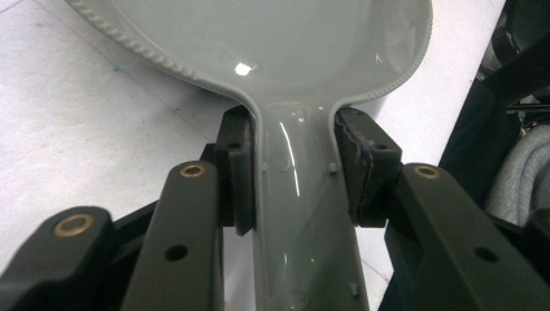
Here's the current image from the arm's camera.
Prompt: For the spot at <335, 294> and the spot at <422, 141>, which is farther from the camera?
Response: I'd go with the spot at <422, 141>.

Prompt: For the spot at <422, 183> and the spot at <13, 144>, which is farther from the camera?
Response: I'd go with the spot at <13, 144>.

Prompt: Tell me the distance from the viewpoint to the spot at <42, 36>.
Response: Approximately 11.0 cm.

Prompt: Report the depth value at the spot at <348, 172>.
Response: It's roughly 8.8 cm from the lens.

